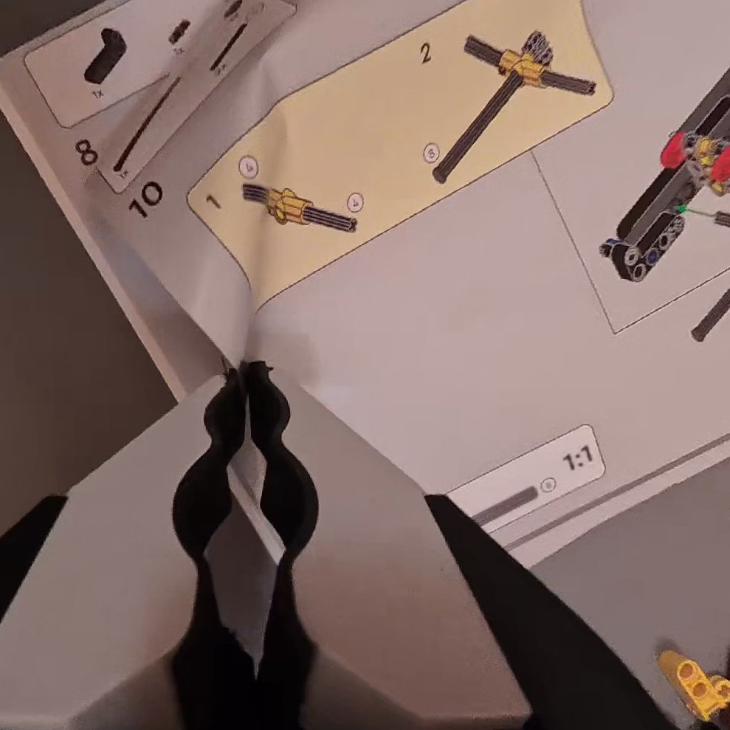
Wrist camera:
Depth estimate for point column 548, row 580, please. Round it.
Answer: approx. 19 cm
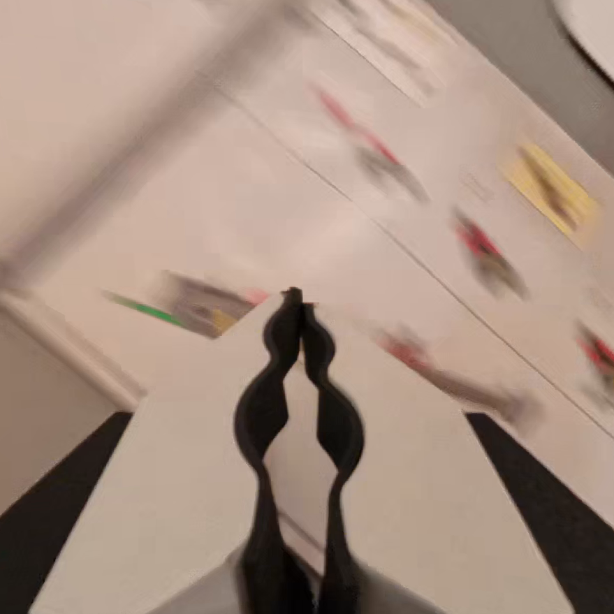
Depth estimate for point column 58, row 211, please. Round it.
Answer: approx. 18 cm
